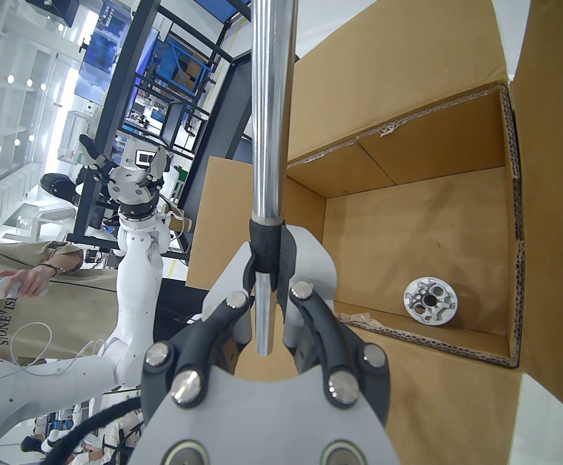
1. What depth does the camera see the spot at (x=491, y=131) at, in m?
0.212 m
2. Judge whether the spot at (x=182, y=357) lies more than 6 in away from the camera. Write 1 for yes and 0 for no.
0
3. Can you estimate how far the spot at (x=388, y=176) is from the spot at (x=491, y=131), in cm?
14.5 cm
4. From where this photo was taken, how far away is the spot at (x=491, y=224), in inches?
10.4 in
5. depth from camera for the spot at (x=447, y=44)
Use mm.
168 mm
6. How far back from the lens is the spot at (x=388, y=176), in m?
0.347 m
